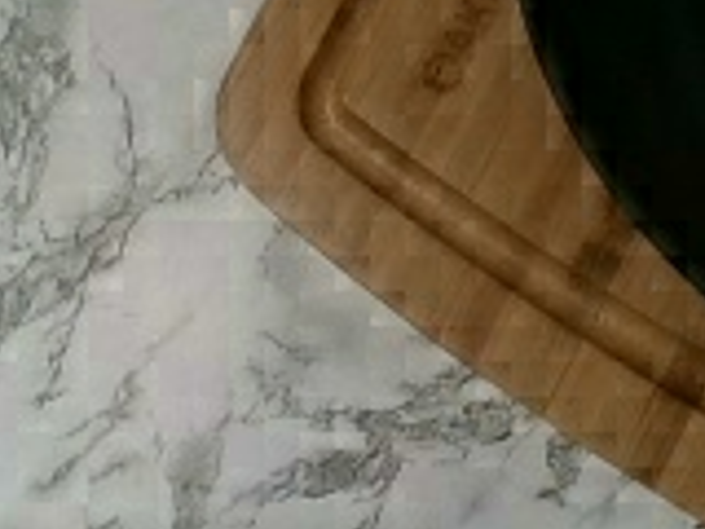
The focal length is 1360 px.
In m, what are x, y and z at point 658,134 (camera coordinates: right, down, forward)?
(0.047, -0.020, 0.204)

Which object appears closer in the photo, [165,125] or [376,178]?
[376,178]

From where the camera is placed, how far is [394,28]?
0.26 meters

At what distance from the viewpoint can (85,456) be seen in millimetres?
281

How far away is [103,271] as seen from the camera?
287 millimetres

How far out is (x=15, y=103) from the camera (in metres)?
0.30

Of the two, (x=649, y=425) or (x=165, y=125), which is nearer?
(x=649, y=425)

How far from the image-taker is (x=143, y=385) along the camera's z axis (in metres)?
0.28

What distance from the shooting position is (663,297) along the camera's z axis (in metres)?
0.23

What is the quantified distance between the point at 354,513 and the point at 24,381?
0.08m

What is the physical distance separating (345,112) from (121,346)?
0.07 m

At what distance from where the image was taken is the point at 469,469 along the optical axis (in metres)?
0.26

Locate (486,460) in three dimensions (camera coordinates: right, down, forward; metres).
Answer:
(0.025, 0.036, 0.255)

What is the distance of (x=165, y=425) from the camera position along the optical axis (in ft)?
0.91

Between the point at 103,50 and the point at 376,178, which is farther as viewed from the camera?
the point at 103,50

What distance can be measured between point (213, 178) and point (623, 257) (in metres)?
0.09

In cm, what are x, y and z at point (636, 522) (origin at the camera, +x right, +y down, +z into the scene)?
(5.1, 4.6, 24.5)

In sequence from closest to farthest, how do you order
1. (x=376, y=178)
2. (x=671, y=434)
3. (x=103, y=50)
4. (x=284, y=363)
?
(x=671, y=434)
(x=376, y=178)
(x=284, y=363)
(x=103, y=50)

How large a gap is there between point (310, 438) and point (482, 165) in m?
0.06

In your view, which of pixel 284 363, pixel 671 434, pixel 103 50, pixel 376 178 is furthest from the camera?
pixel 103 50

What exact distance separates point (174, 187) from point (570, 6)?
11.1 centimetres

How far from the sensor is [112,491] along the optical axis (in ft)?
0.91
